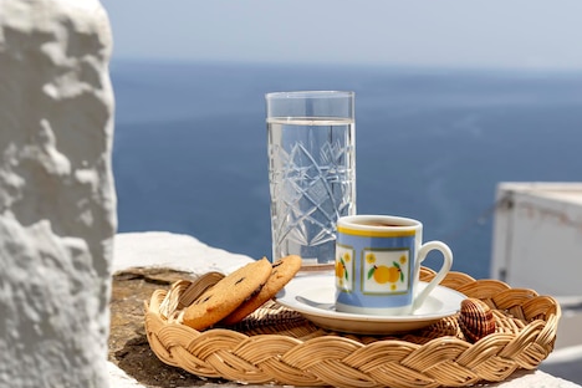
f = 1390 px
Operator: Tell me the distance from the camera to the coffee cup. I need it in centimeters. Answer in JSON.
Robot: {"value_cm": 98.7}
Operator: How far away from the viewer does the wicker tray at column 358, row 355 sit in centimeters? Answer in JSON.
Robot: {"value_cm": 93.6}
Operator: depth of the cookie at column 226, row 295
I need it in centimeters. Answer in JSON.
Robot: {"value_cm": 100.0}
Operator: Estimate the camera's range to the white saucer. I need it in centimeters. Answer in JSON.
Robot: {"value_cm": 98.5}
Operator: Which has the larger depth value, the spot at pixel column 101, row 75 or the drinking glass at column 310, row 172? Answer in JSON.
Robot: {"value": "drinking glass at column 310, row 172"}
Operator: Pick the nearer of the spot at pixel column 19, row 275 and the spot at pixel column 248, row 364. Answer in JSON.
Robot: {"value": "spot at pixel column 19, row 275"}
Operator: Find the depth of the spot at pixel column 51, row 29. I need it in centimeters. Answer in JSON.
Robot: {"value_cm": 73.6}
